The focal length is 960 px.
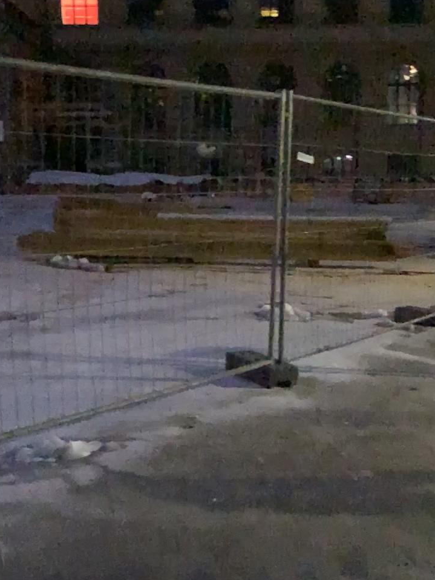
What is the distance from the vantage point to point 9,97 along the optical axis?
4.63 metres

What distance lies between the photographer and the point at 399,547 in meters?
3.86

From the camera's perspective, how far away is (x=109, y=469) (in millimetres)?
4704

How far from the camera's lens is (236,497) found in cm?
441

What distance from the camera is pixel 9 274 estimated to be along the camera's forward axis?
474 cm

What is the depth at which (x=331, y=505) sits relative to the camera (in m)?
4.32
